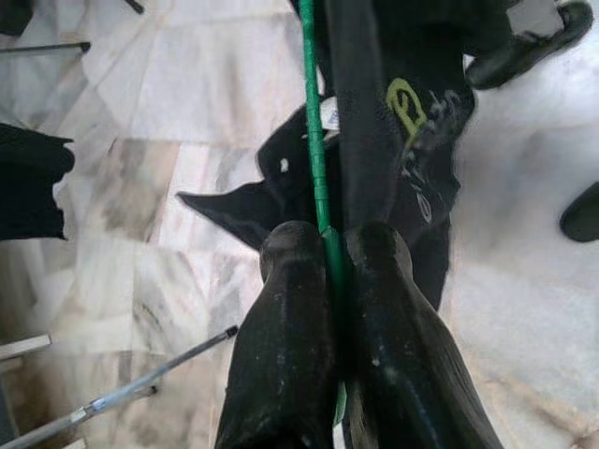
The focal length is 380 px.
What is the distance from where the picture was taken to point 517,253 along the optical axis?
65.5 centimetres

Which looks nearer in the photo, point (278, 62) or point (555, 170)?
point (555, 170)

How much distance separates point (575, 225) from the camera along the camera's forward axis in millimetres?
592

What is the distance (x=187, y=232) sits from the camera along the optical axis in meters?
1.03

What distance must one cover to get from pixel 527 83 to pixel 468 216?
241 mm

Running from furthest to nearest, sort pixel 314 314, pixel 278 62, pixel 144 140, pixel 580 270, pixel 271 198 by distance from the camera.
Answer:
pixel 144 140 → pixel 278 62 → pixel 580 270 → pixel 271 198 → pixel 314 314

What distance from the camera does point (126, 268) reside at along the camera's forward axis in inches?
45.58

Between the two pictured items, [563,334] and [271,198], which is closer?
[271,198]

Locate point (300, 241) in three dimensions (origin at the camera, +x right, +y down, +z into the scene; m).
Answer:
(-0.001, 0.004, 0.082)

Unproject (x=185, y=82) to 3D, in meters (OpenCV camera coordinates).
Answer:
(-0.322, -0.385, 1.028)

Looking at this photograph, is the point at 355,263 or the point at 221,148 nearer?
the point at 355,263

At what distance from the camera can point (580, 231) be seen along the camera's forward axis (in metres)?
0.59

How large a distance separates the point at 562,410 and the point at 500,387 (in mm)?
93

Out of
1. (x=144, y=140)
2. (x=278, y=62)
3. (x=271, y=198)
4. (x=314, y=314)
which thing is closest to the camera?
(x=314, y=314)

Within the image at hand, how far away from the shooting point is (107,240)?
1201mm

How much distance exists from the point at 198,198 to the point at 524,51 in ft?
2.01

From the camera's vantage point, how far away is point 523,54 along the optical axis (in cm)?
59.0

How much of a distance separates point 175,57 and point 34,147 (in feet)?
1.41

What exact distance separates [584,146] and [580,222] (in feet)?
0.40

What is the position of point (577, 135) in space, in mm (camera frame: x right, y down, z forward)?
(435, -142, 601)

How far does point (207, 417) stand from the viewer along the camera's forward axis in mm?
1017

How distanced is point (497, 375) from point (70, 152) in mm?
1151

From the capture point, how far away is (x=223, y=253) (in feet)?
3.21
